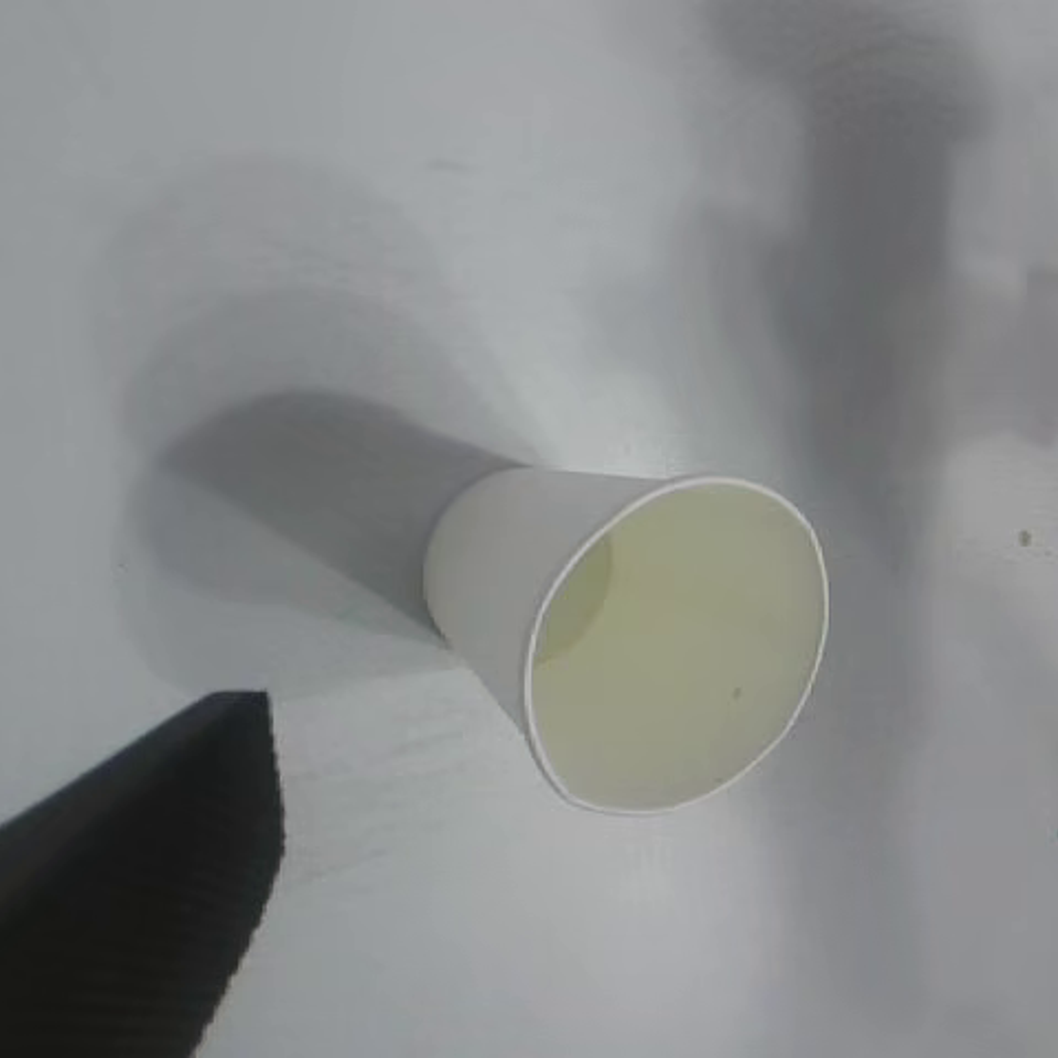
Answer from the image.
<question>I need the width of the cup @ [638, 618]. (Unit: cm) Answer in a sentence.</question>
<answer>In reality, the cup @ [638, 618] is 8.3 centimeters wide.</answer>
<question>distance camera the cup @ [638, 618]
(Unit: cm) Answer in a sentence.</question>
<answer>The distance from the camera to the cup @ [638, 618] is 27.8 centimeters.</answer>
